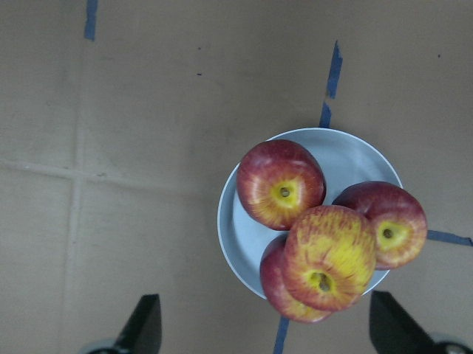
- how far to the plate seen at 349,161 from gripper tips in each direction
(Unit: centimetres) Use a full sentence.
- To touch the plate seen at 349,161, the robot must shift its gripper 9.7 centimeters right, 5.7 centimeters up and 18.4 centimeters forward.
